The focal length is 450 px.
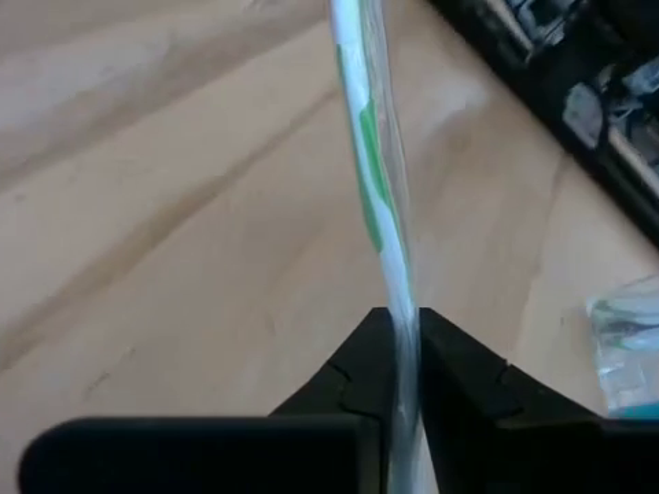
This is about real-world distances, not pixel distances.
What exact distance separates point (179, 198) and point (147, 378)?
0.252ft

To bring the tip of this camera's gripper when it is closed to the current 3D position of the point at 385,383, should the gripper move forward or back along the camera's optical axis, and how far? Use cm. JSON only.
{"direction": "back", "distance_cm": 4.2}

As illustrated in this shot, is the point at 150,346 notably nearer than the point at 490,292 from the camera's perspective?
Yes

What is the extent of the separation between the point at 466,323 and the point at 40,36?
0.822 ft

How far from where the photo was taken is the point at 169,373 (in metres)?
0.161

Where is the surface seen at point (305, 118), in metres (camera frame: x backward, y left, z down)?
(-0.263, 0.014, -0.076)

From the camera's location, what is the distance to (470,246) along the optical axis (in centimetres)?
29.0

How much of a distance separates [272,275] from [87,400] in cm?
8.5

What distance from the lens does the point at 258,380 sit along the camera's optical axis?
17.6 cm

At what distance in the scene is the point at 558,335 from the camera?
0.969ft

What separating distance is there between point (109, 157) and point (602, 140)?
0.463 m

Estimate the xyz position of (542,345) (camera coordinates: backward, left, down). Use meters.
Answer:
(-0.282, -0.141, 0.065)

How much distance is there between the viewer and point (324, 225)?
9.12 inches

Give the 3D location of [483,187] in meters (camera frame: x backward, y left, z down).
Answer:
(-0.333, -0.119, -0.046)

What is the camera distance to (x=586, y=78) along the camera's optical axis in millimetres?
417

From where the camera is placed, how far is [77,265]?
16.2 cm

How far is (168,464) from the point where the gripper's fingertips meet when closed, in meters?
0.078

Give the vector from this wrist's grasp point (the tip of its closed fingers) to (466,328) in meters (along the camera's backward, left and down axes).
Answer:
(-0.142, -0.062, 0.028)

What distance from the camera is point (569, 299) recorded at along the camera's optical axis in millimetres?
323

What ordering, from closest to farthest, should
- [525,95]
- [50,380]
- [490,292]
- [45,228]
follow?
[50,380]
[45,228]
[490,292]
[525,95]

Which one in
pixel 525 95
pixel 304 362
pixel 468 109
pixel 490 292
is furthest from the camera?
pixel 525 95

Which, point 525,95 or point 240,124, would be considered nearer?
point 240,124

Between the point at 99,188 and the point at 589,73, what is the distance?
0.441m

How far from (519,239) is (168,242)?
9.98 inches

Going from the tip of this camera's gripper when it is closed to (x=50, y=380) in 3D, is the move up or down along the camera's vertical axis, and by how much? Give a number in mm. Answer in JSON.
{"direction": "down", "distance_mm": 23}

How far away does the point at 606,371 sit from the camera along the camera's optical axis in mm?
304

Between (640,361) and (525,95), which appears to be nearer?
(640,361)
